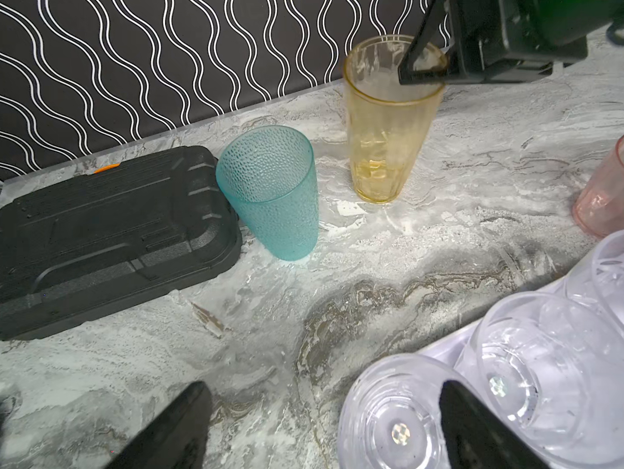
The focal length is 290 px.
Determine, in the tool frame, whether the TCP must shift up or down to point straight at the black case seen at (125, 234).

Down.

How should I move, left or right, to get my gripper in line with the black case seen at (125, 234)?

Left.

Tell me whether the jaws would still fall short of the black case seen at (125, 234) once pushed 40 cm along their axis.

No.

